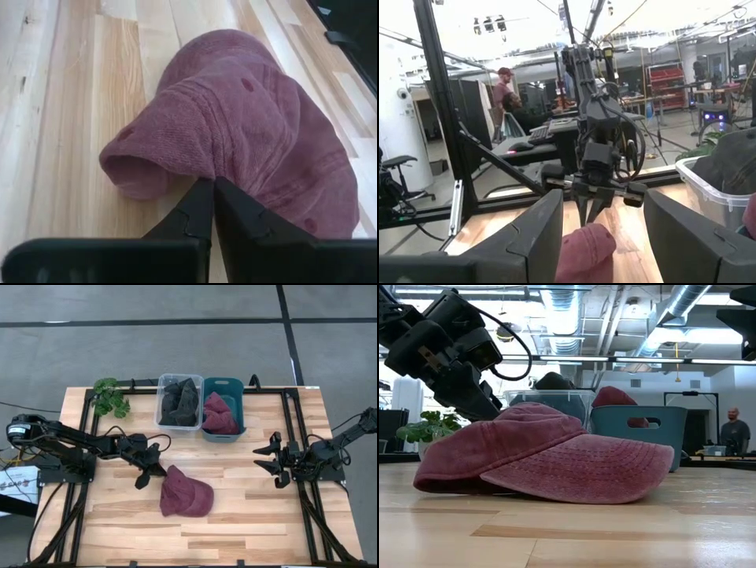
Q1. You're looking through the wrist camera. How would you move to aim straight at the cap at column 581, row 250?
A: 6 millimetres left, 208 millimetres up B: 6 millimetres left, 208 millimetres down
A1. B

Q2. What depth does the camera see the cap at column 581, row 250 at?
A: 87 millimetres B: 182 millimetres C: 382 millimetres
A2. C

